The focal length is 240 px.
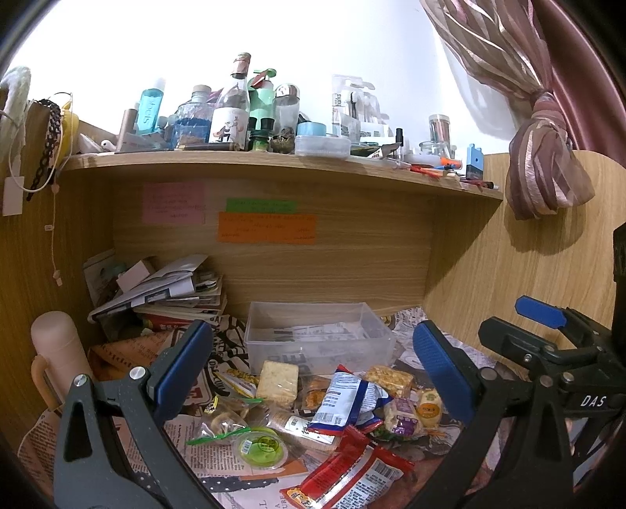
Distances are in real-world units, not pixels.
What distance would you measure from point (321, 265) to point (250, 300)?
17.5cm

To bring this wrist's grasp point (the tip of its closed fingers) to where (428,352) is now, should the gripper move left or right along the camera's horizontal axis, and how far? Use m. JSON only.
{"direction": "right", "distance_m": 0.051}

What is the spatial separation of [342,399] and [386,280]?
0.375 meters

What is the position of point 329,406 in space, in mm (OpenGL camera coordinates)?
(20, -181, -241)

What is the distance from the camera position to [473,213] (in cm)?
43.5

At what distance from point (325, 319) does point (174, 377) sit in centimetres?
49.8

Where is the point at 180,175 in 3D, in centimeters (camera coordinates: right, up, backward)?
(-23.5, 13.7, -36.6)

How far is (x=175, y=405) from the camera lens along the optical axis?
62 millimetres

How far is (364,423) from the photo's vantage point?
0.227 meters

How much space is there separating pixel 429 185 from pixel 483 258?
0.236 metres

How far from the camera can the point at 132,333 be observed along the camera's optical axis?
0.350 meters

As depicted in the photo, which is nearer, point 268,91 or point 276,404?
point 276,404

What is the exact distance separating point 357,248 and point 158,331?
1.488ft

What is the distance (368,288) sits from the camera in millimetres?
571

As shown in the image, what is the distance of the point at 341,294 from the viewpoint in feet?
1.832

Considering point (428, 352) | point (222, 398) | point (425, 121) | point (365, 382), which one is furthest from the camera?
point (425, 121)

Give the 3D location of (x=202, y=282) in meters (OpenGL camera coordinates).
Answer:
(-0.189, -0.051, -0.382)

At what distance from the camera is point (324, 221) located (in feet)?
1.673

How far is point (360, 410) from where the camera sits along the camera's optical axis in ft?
0.748

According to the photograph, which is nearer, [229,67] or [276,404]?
[276,404]

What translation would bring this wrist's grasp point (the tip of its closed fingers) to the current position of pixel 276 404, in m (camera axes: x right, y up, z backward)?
(-0.048, -0.168, -0.142)

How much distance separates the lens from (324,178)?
371mm

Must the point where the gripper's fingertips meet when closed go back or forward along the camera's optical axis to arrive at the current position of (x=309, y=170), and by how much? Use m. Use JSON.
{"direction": "forward", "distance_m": 0.153}

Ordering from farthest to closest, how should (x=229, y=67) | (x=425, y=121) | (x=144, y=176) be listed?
(x=425, y=121)
(x=229, y=67)
(x=144, y=176)

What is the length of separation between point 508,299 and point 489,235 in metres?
0.136

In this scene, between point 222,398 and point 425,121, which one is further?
point 425,121

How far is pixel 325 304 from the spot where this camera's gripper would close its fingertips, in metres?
0.396
